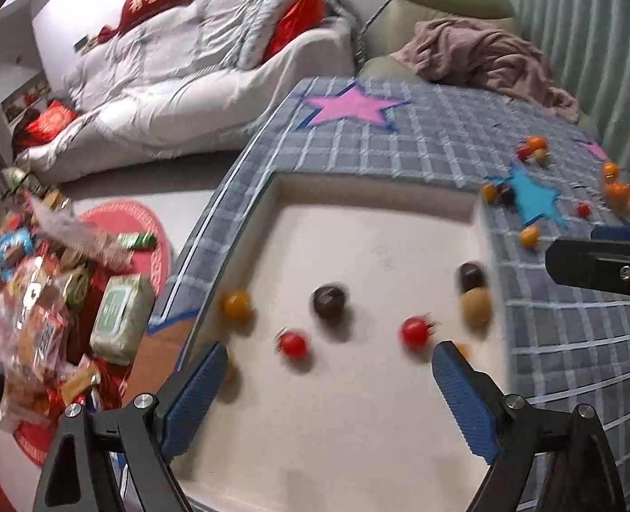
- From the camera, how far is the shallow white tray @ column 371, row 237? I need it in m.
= 0.248
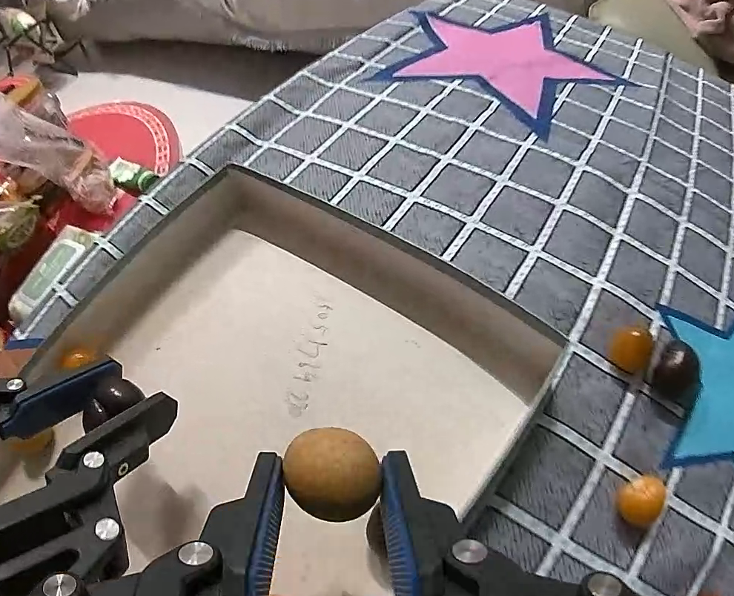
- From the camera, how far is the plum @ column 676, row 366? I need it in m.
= 0.176
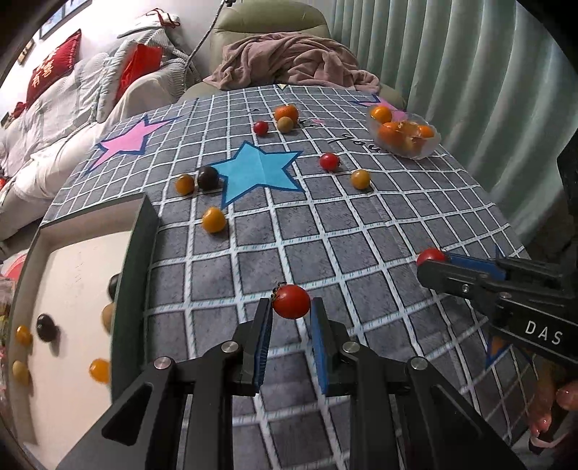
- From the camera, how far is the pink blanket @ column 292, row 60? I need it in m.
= 0.676
